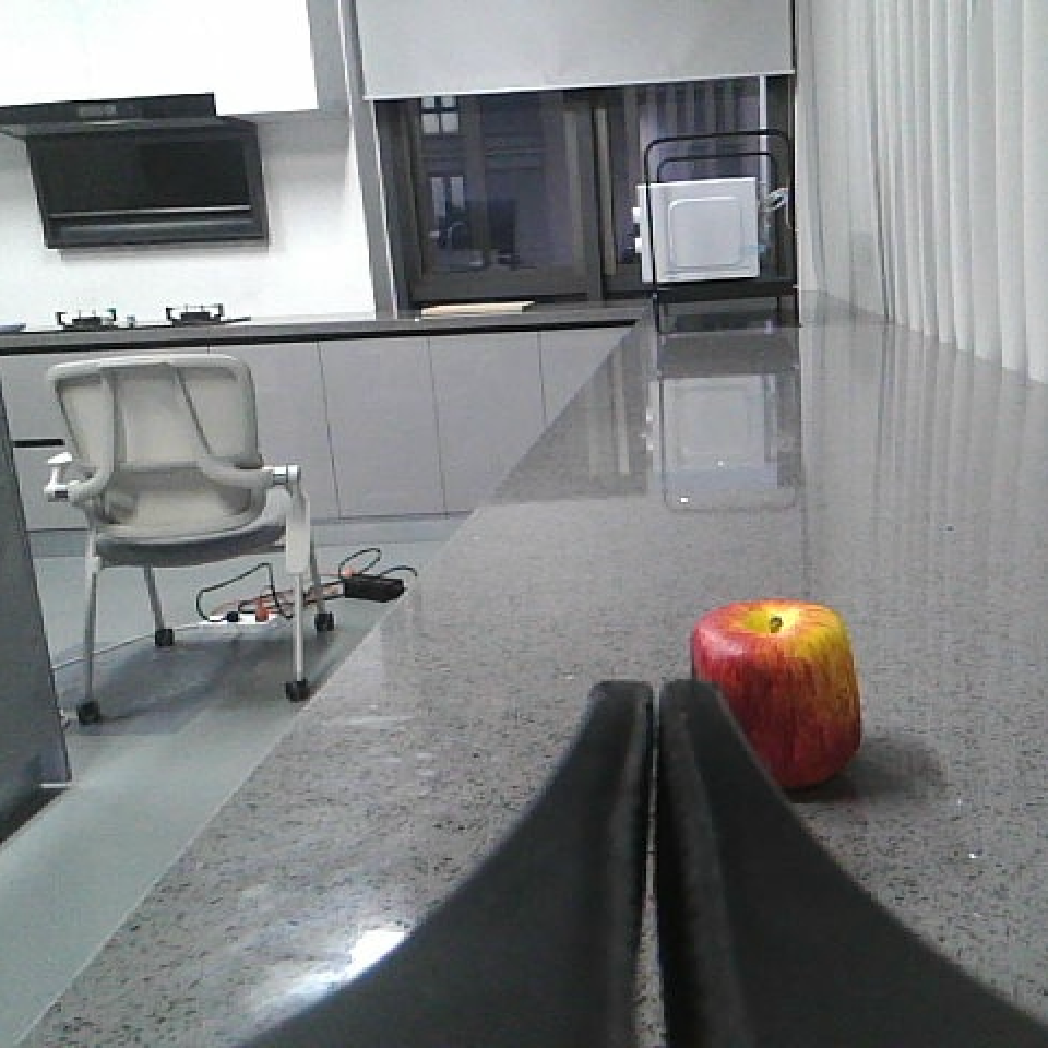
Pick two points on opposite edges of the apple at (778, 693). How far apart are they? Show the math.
Real size ≈ 7.8 cm
Edge pixels: (762, 598), (794, 789)
Size in pixels = √((794 − 762)² + (789 − 598)²) = 194 px
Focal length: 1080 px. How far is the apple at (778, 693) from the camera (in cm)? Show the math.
Distance = focal length × real size ÷ size in pixels = 1080 × 7.8 ÷ 194 = 43.4 cm
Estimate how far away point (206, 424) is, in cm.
253.2
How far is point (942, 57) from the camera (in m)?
1.90
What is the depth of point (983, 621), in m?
0.60
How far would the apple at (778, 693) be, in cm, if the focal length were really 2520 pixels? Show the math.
Distance = focal length × real size ÷ size in pixels = 2520 × 7.8 ÷ 194 = 101.3 cm
